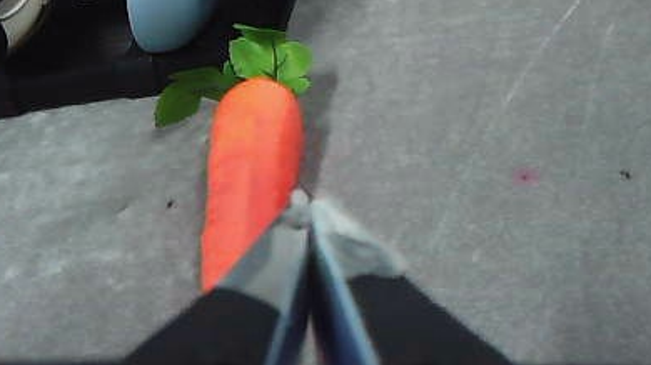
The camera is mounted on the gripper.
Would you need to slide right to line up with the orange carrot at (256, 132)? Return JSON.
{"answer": false}
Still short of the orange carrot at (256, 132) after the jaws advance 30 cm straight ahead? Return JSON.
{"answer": false}
